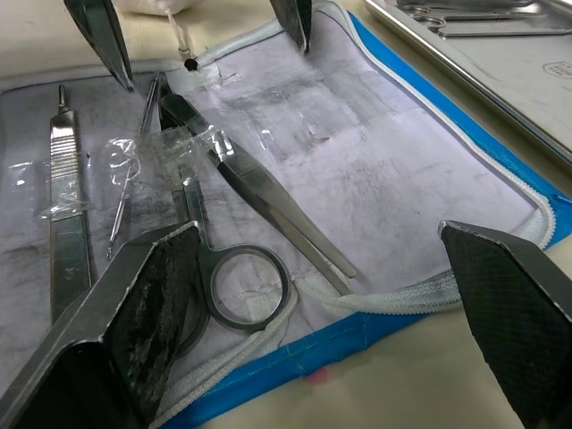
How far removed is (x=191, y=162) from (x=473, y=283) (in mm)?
94

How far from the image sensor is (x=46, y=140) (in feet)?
0.42

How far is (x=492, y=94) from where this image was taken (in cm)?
14.2

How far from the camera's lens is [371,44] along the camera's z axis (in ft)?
0.58

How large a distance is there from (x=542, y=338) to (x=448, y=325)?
0.03 metres

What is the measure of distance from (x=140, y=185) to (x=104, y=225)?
0.02 m

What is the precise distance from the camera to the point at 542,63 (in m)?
0.18

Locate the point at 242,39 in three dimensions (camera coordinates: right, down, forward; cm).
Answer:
(-2.1, -8.4, 17.2)

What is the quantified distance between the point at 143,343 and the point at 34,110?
4.75 inches

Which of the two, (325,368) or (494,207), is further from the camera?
(494,207)

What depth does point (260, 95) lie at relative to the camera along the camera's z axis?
0.15 meters

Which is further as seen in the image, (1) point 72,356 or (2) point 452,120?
(2) point 452,120

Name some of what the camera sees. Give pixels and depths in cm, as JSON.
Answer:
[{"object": "flat handle", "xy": [67, 214], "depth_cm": 10.4}]

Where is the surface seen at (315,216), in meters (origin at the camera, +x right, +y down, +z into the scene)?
(0.010, 0.002, 0.113)

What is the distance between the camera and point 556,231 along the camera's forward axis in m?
0.11

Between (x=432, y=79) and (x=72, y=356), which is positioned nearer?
(x=72, y=356)

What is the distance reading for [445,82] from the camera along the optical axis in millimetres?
160

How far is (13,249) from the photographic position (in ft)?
0.32
